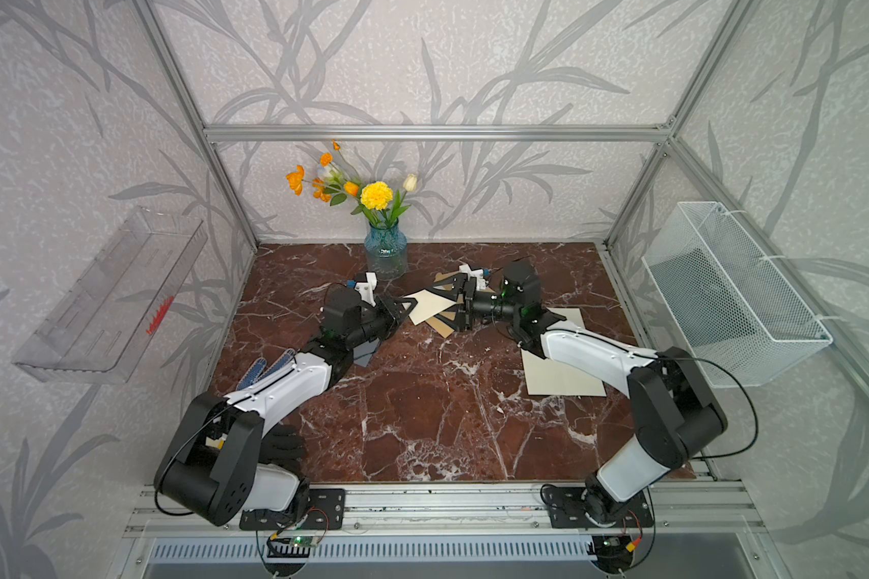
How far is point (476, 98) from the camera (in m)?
0.920
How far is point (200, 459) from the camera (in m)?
0.447
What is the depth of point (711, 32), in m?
0.805
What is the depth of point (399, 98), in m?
0.919
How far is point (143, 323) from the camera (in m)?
0.608
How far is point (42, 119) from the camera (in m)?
0.575
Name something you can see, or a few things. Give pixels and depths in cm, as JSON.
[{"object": "blue dotted work glove", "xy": [259, 364], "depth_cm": 95.0}, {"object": "left green circuit board", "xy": [313, 540], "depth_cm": 71.4}, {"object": "yellow orange flower bouquet", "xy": [376, 200], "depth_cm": 89.2}, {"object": "black glove", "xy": [282, 446], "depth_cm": 82.2}, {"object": "blue glass vase", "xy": [386, 249], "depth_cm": 105.4}]
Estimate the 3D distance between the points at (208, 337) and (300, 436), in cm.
40.0
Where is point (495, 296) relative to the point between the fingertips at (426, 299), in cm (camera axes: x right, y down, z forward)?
13.4, -1.0, -5.2
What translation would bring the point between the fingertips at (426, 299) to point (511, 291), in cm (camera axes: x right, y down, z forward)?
15.2, -2.3, -10.9
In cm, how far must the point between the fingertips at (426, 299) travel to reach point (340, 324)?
21.2
